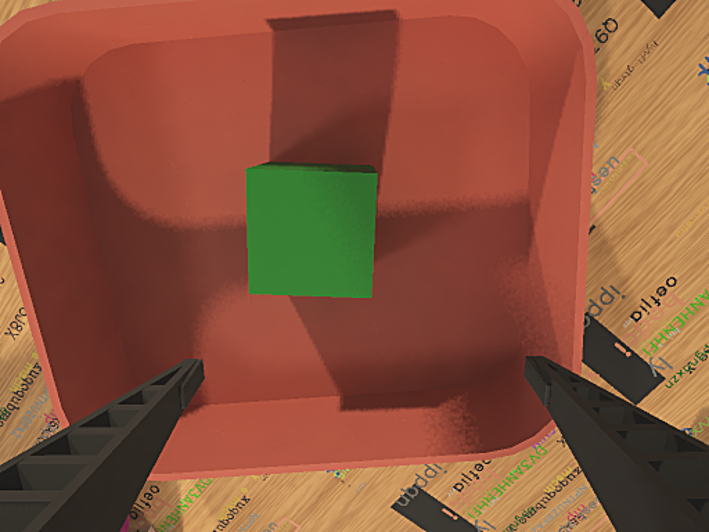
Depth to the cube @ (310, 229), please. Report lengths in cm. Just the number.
20.7
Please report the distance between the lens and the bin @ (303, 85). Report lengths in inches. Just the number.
9.6
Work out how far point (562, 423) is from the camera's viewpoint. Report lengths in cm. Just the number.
11.0
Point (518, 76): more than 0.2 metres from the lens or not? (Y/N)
Y
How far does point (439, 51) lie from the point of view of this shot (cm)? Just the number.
23.9
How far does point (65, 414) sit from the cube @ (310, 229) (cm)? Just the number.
15.1
